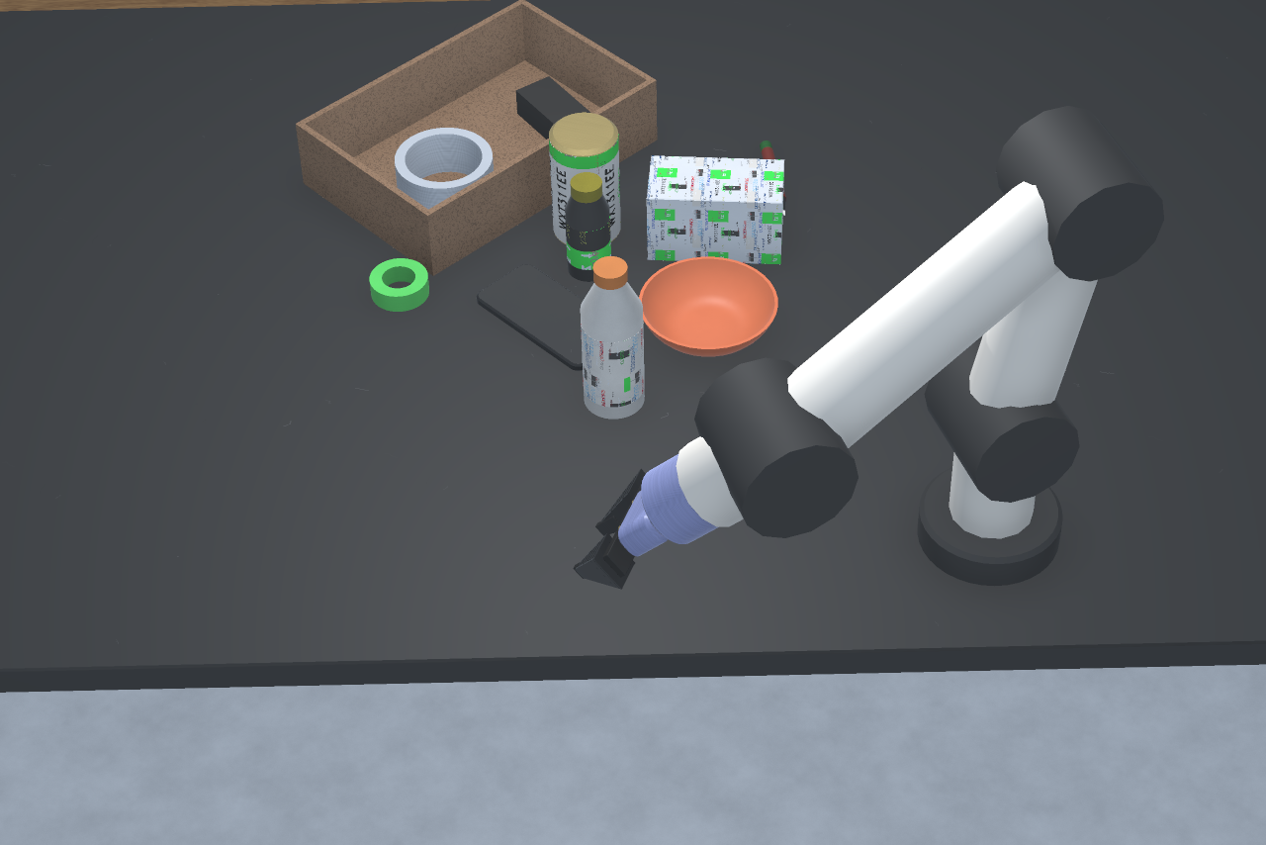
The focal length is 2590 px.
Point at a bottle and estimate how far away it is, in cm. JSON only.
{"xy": [612, 342], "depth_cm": 227.7}
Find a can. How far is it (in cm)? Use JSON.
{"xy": [581, 154], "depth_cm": 242.8}
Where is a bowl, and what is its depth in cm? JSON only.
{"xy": [708, 306], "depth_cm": 244.5}
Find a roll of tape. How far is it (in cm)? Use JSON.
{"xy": [439, 158], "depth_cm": 258.6}
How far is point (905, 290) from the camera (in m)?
1.946
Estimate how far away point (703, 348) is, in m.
2.355
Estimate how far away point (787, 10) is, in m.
2.794
